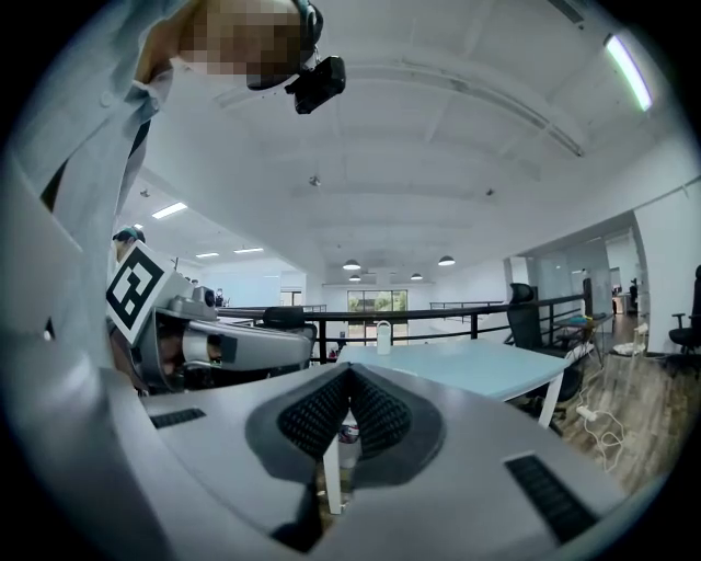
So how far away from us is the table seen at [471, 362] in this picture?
approximately 0.74 metres
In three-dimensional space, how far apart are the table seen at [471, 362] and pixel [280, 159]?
approximately 3.61 metres
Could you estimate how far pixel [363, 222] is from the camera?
approximately 4.83 metres
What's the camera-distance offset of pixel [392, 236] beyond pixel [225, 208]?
approximately 3.78 metres
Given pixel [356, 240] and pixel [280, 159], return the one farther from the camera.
pixel [356, 240]
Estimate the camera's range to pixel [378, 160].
approximately 2.59 metres
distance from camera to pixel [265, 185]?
approximately 2.54 metres
